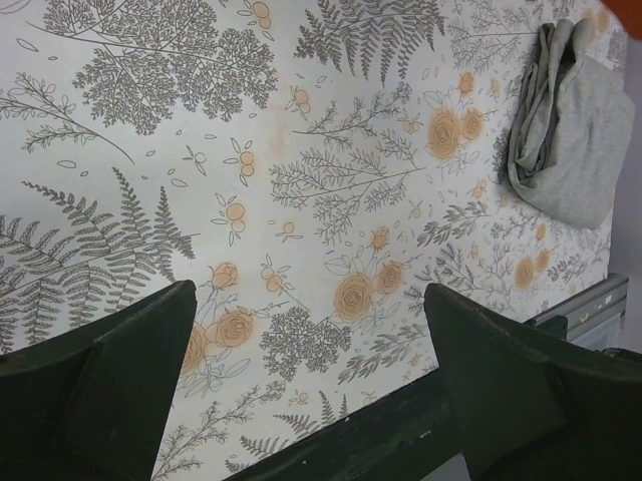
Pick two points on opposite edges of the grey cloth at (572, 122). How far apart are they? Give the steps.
True size ≈ 17.6 cm
Opposite edges: (551, 215), (588, 57)
Size in pixels = √((588 - 551)² + (215 - 57)²) = 162 px
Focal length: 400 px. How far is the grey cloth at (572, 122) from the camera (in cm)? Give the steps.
Distance = focal length × true size / size in pixels = 400 × 17.6 / 162 = 43.5 cm
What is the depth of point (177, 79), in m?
0.234
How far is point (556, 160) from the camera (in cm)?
38.0
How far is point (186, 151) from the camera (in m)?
0.243
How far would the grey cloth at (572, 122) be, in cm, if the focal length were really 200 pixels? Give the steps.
Distance = focal length × true size / size in pixels = 200 × 17.6 / 162 = 21.7 cm
